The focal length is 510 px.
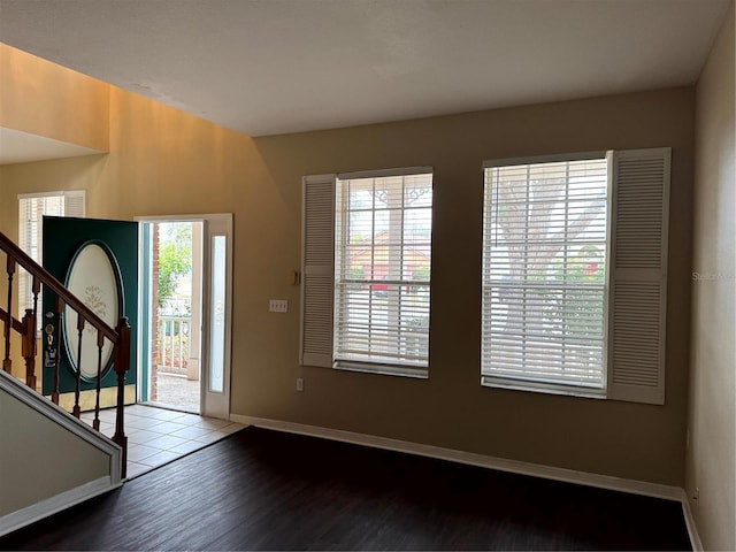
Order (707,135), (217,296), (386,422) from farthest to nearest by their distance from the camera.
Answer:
1. (217,296)
2. (386,422)
3. (707,135)

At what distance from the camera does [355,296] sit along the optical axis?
14.6 ft

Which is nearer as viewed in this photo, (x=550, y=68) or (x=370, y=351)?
(x=550, y=68)

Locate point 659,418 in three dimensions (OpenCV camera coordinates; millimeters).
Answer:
(1945, 948, 3430)

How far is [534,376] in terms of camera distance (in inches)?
149

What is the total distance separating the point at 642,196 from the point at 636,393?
1330 mm

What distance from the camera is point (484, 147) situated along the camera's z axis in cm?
393

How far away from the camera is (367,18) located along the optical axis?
251cm

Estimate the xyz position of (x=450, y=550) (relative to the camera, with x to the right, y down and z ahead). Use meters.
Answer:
(0.44, 1.46, 2.74)

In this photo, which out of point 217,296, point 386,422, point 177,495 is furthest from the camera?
point 217,296

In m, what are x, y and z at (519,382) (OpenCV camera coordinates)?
(1.13, 0.79, 3.84)

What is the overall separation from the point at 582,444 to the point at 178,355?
5.39 meters

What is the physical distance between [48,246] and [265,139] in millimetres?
2349

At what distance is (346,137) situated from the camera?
4457 mm

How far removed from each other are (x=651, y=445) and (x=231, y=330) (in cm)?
364

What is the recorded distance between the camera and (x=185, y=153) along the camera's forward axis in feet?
16.9

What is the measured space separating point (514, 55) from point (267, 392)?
351 centimetres

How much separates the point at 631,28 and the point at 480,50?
2.47 ft

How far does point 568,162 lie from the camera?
365cm

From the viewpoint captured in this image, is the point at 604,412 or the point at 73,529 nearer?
the point at 73,529

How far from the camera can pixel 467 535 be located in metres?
2.90

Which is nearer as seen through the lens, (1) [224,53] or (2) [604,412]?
(1) [224,53]

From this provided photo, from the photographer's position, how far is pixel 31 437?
9.51 feet
